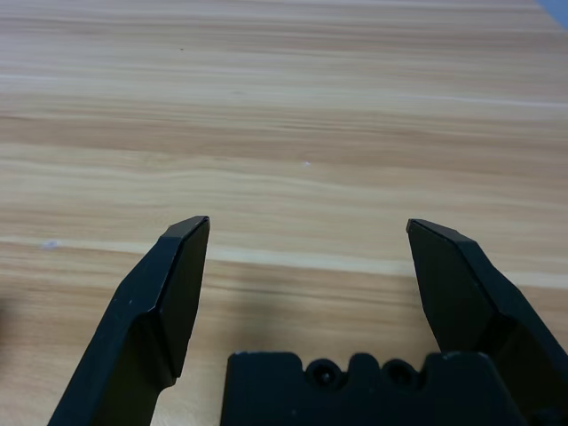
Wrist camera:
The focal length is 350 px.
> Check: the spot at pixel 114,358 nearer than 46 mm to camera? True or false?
False.
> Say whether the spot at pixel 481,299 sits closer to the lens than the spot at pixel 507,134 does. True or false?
True.
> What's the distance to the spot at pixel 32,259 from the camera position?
About 178 mm.
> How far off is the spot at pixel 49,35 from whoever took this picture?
About 359 mm.
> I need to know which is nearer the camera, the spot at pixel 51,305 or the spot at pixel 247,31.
The spot at pixel 51,305.
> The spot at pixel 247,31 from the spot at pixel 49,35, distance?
About 206 mm.
